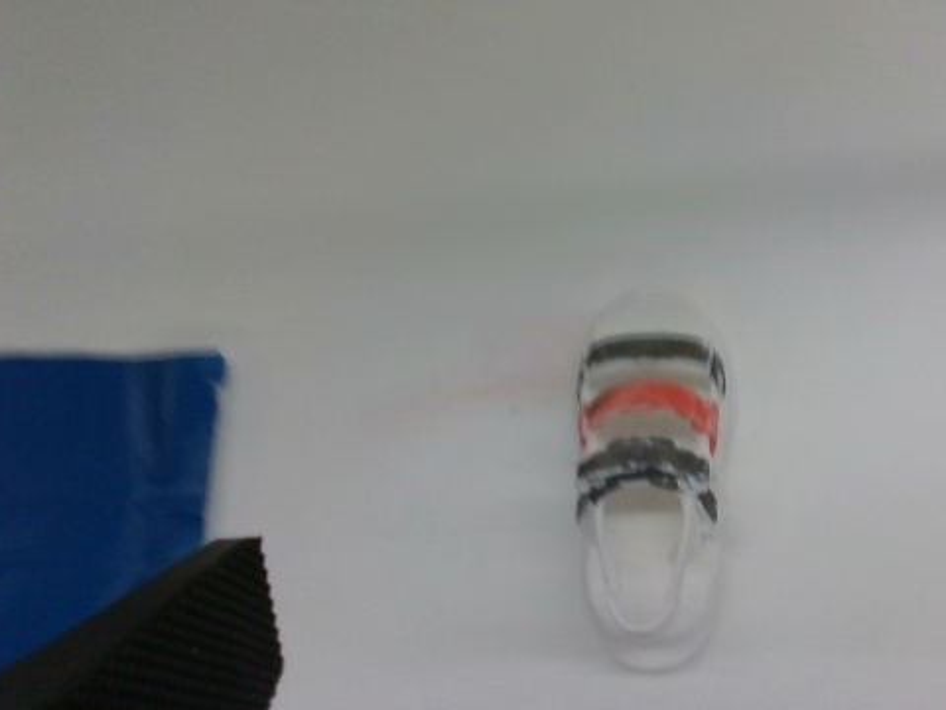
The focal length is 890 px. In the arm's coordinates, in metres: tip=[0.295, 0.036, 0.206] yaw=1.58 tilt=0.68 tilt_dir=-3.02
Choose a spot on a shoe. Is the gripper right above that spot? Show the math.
Shoe: at (649, 480)
Where the gripper would land: (685, 634)
Gap right in the image ≈ -0.010 m
Gap up in the image ≈ 0.047 m
Image right, in the arm's axes = (cos(yaw), sin(yaw)) = (cos(1.58), sin(1.58)) = (-0.009, 1.000)
Image up, in the arm's axes = (-sin(yaw), cos(yaw)) = (-1.000, -0.009)
Move = gap right * image right + gap up * image up = -0.010 * (-0.009, 1.000) + 0.047 * (-1.000, -0.009) = (-0.047, -0.010) m
Target = tip + move = (0.295, 0.036) + (-0.047, -0.010) = (0.248, 0.026) m
Length of the move = sqrt((-0.047)^2 + (-0.010)^2) = 0.048 m
Lined up (within 0.02 m)? 0.048 >= 0.02, so no
